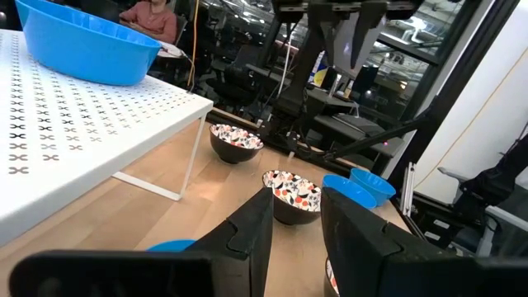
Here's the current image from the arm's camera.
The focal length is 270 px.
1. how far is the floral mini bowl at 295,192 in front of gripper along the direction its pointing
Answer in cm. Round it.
34cm along the approach axis.
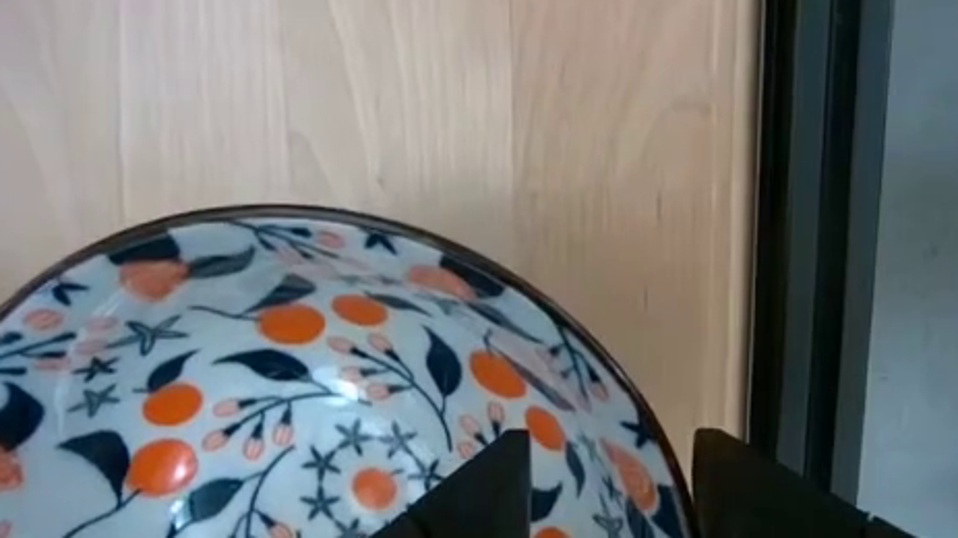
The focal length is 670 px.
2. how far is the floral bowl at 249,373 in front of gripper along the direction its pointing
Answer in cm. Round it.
4cm along the approach axis.
